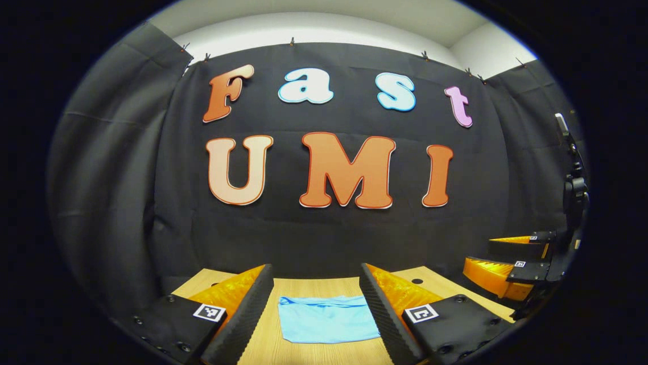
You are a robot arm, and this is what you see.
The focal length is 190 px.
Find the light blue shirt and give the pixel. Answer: (326, 319)
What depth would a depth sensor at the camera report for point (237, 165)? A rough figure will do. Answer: 72 cm from the camera.
